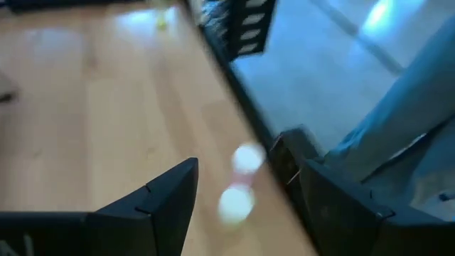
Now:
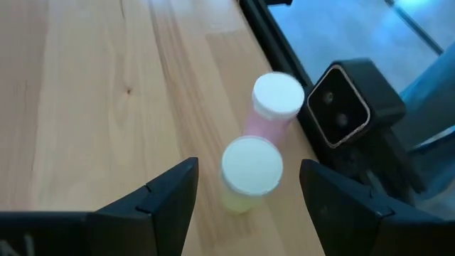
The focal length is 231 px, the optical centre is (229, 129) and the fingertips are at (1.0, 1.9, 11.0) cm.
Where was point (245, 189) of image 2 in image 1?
[233, 219]
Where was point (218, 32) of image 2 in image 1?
[210, 101]
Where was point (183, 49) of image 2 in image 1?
[185, 117]
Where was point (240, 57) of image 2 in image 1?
[226, 122]
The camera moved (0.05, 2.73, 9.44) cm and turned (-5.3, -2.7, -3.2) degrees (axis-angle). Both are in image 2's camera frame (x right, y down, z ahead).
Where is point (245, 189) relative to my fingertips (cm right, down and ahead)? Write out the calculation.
In image 1: (233, 219)
Lens distortion: small
Without the rotation = (233, 219) rotated by (5.3, 2.7, 3.2) degrees = (239, 196)
Shift in y = 196 − 189 = 7 px, too small to triangulate
Depth by eye ≈ 9.3 cm
Right of the camera = (x − centre x) × depth / focal length = (245 − 229) × 9.3 / 231 = 0.6 cm
Down from the camera = (y − centre y) × depth / focal length = (189 − 129) × 9.3 / 231 = 2.4 cm
From the fingertips = (right, down, depth) − fingertips = (0.6, 2.4, 9.3) − (1.0, 1.9, 11.0) = (-0.4, 0.5, -1.7) cm
Is that point where the fingertips would close? yes
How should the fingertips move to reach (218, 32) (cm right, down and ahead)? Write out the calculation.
In image 1: (210, 101)
Lens distortion: small
Without the rotation = (210, 101) rotated by (5.3, 2.7, 3.2) degrees = (223, 78)
Shift in y = 78 − 32 = 46 px
Pixels from centre = 78 − 129 = -51 px
Depth = (focal length × move down − pixels from centre × move ahead) / shift = (231 × 2.73 − (-51) × 9.44) / 46 = (630.63 − (-481.44)) / 46 = 1112.07 / 46 = 24.2 cm
Right of the camera ≈ -1.2 cm
Down from the camera ≈ -10.3 cm
From the fingertips = (right, down, depth) − fingertips = (-1.2, -10.3, 24.2) − (1.0, 1.9, 11.0) = (-2.2, -12.2, 13.2) cm
Is that point where the fingertips would close? no
